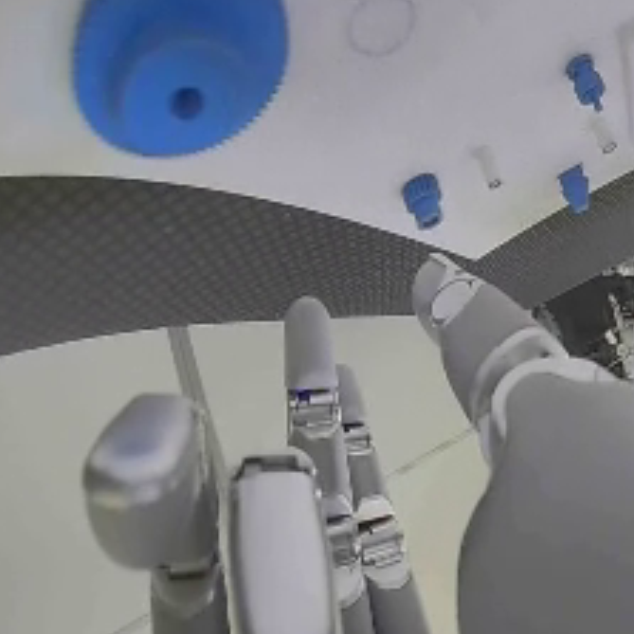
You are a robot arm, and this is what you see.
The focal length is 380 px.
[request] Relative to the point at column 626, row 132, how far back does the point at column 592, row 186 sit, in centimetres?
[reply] 6.5 cm
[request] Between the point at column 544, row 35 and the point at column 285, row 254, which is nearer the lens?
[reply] The point at column 544, row 35
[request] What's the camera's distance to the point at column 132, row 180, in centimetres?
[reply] 15.9 cm
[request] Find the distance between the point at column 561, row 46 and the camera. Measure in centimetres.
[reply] 13.9 cm
